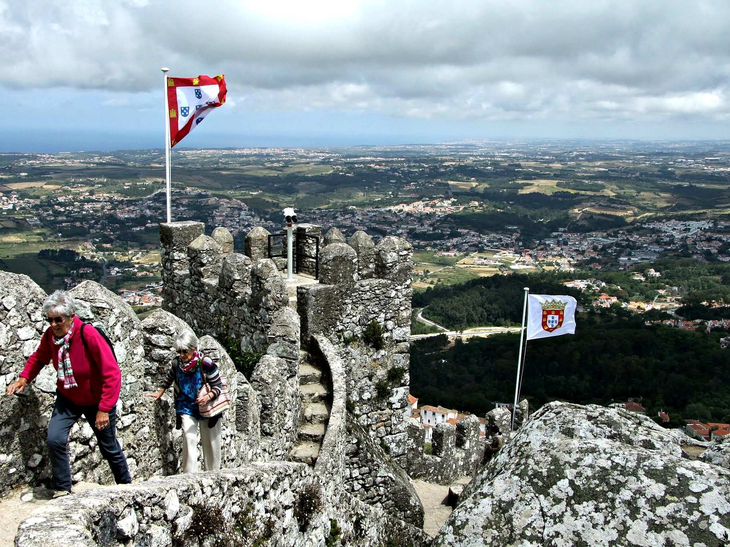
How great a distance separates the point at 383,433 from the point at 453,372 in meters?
30.8

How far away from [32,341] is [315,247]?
297 inches

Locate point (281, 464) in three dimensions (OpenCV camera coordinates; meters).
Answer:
(-0.66, 1.52, 4.76)

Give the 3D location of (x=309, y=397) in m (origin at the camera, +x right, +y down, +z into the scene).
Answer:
(-0.81, 1.80, 8.70)

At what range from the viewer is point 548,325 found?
15362 mm

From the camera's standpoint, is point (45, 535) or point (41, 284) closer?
point (45, 535)

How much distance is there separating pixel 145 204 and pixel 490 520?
213ft

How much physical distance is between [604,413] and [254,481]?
2366mm

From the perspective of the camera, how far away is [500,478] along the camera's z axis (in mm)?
3331

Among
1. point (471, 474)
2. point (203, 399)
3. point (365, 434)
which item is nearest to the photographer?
point (203, 399)

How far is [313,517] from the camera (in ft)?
16.5

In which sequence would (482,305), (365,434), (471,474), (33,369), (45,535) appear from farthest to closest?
(482,305)
(471,474)
(365,434)
(33,369)
(45,535)

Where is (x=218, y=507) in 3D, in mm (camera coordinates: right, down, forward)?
(-889, 1421, 3631)

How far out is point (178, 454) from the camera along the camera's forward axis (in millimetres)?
5437

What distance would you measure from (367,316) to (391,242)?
54.5 inches

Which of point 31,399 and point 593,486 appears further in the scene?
point 31,399

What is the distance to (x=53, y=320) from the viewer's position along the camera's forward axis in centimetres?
400

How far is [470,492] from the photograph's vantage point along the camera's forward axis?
11.9ft

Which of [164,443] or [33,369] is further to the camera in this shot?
[164,443]

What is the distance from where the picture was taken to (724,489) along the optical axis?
286cm

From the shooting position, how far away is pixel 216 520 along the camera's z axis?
3570 mm

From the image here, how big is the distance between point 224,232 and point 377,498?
5645 mm

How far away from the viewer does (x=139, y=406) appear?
4.97 m
